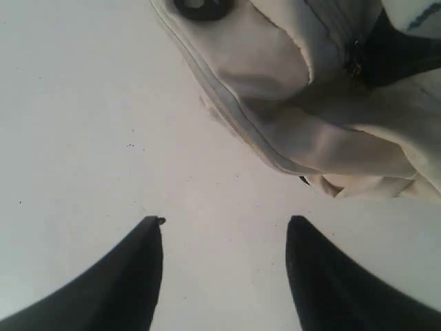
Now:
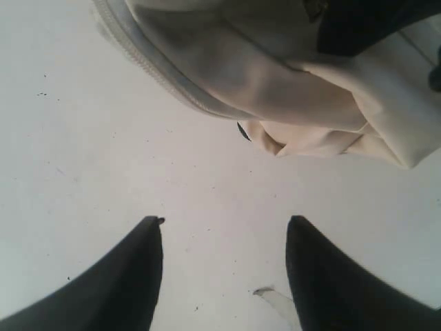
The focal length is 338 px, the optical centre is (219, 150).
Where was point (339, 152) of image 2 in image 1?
[393, 195]
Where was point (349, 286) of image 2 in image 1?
on the gripper
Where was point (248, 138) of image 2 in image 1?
[308, 183]
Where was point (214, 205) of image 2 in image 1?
[278, 242]
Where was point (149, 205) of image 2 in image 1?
[220, 240]
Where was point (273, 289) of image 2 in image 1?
hidden
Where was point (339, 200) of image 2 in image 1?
[396, 239]
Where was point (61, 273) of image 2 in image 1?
hidden
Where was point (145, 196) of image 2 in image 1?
[216, 232]
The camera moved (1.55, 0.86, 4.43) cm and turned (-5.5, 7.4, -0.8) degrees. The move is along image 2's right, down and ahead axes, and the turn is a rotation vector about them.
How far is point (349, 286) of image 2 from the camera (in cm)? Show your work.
Match in image 1: it moves with the camera, so can't triangulate
Depth ≈ 7.5 cm
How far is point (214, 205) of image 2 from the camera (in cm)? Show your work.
Match in image 1: (278, 242)
Lens distortion: small
Without the rotation = (278, 242) rotated by (5.5, -7.4, 0.8) degrees = (232, 207)
Shift in x = 232 - 214 = 18 px
Pixels from centre = 232 - 219 = 13 px
Depth = (focal length · move right - pixels from centre · move ahead) / shift = (338 · 1.55 - 13 · 4.43) / 18 = (523.9 - 57.59) / 18 = 466.31 / 18 = 25.9 cm
